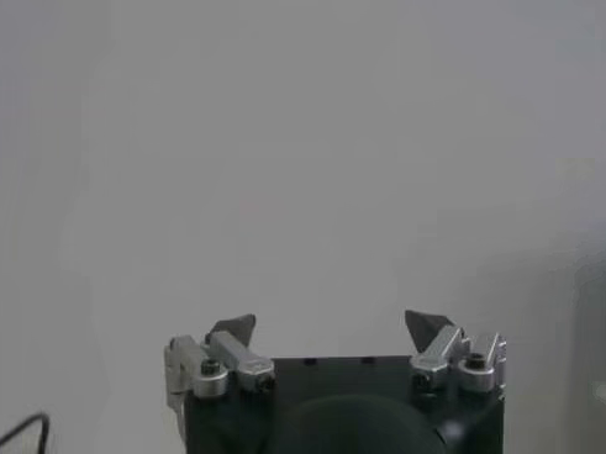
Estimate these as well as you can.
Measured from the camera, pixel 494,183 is 22.0 in away.
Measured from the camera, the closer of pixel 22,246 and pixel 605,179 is pixel 22,246.
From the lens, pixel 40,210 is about 19.3 in away.
